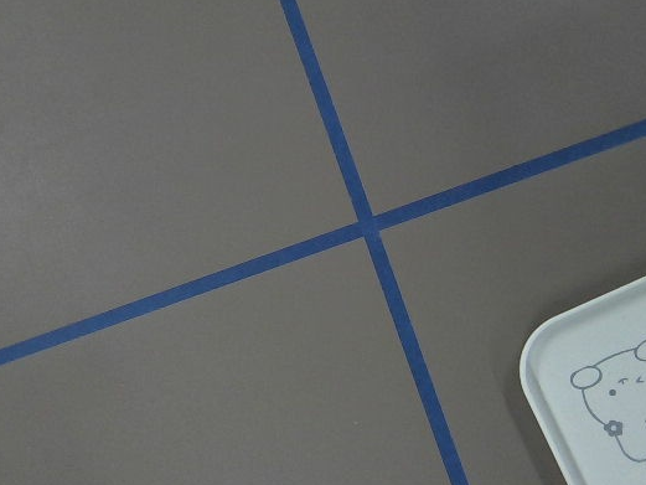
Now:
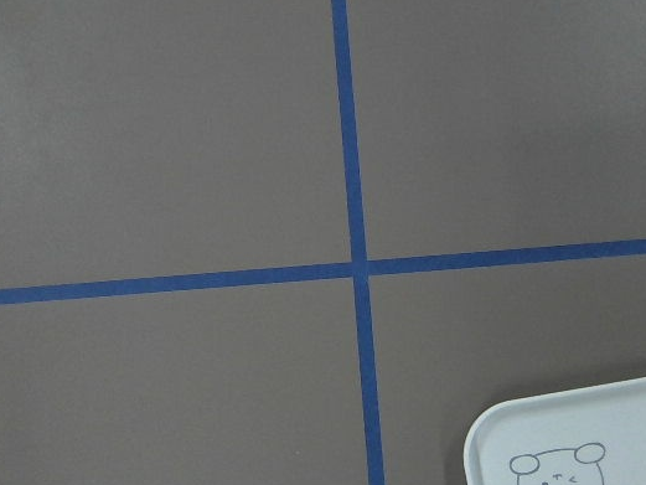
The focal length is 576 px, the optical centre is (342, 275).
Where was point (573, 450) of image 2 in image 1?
[632, 351]
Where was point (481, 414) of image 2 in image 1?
[529, 338]
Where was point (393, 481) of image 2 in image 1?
[458, 427]
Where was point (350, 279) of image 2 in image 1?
[361, 239]
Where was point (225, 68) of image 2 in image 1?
[181, 64]
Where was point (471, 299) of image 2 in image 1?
[489, 226]
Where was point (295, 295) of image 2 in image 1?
[312, 270]
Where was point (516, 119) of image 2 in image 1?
[487, 31]
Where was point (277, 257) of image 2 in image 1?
[283, 237]
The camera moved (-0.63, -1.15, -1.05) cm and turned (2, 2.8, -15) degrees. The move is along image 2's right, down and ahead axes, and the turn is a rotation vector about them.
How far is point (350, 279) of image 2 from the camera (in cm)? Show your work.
Match in image 1: (361, 239)
Lens distortion: small
Corrected for the turn = (361, 239) rotated by (-2, -2.8, 15) degrees = (339, 261)
Shift in y = 261 - 279 = -18 px
Pixels from centre = 261 - 275 = -14 px
Depth = (focal length * move down - pixels from centre * move ahead) / shift = (576 * (-1.15) - (-14) * (-1.05)) / (-18) = (-662.4 - 14.7) / (-18) = -677.1 / (-18) = 37.6 cm
